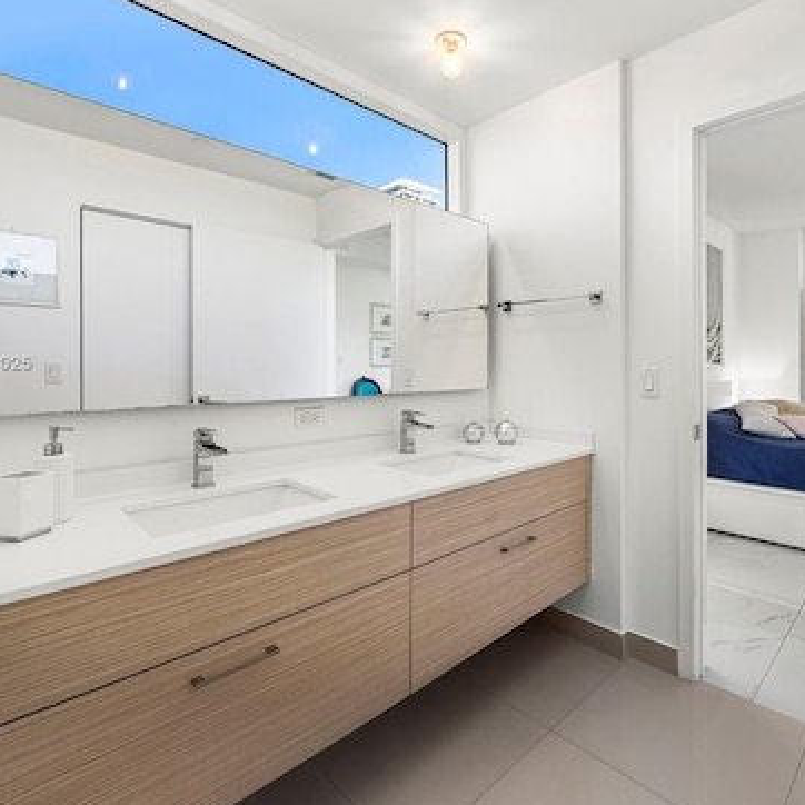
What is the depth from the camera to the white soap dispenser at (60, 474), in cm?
120.5
